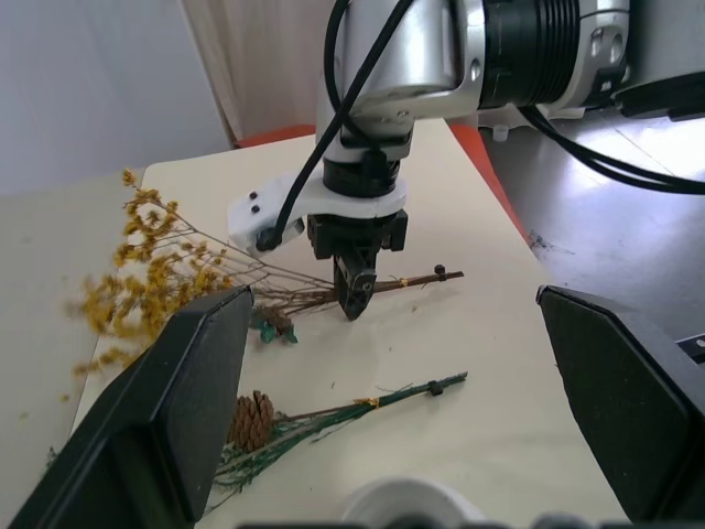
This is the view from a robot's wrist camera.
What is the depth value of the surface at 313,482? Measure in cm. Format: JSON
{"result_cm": 27.5}
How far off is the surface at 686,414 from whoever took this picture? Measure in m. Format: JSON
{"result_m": 0.062}
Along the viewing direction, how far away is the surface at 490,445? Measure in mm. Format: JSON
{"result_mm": 276}
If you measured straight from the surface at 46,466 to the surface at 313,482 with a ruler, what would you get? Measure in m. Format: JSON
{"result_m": 0.194}
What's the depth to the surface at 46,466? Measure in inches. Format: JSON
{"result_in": 12.0}
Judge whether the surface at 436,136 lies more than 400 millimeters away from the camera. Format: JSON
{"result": true}
